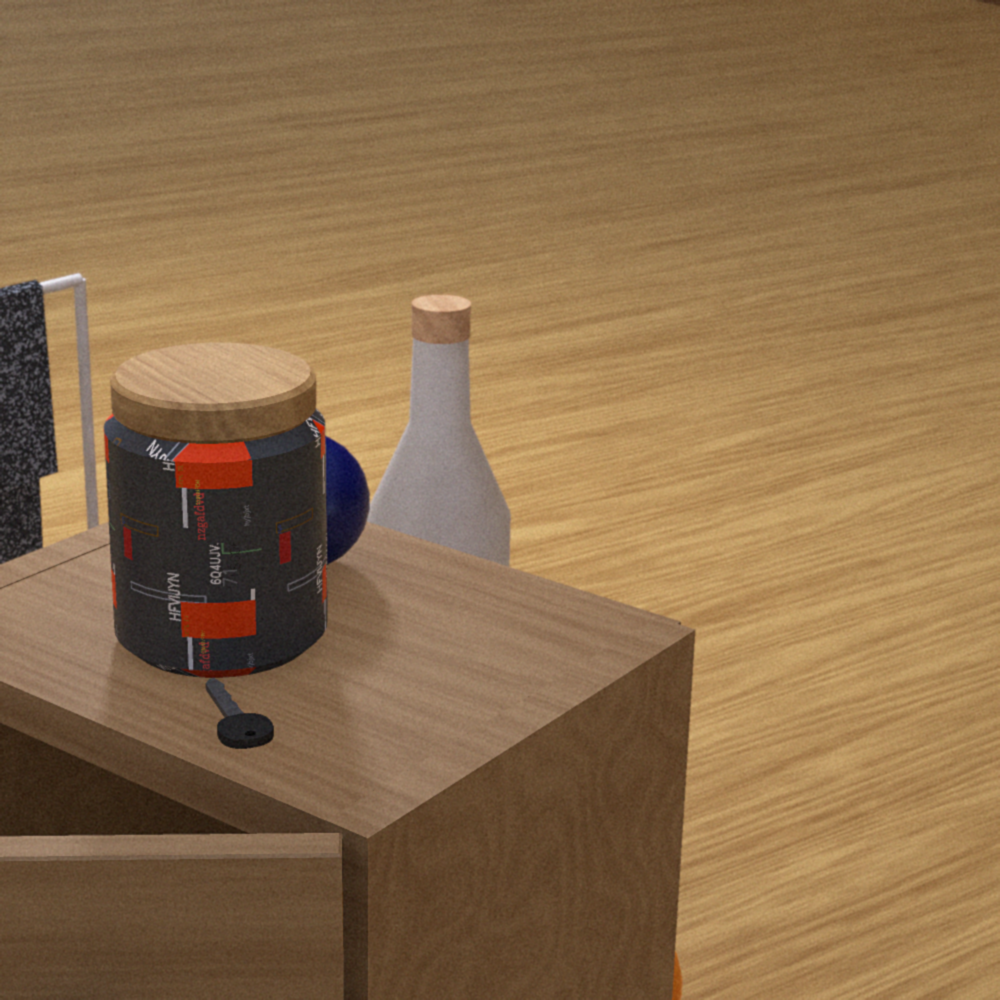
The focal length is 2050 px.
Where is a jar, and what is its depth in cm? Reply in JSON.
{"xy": [216, 508], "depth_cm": 71.8}
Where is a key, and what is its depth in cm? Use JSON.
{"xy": [238, 722], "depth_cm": 71.0}
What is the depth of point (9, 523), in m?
1.178
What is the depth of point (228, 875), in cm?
63.9
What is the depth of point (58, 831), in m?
0.879
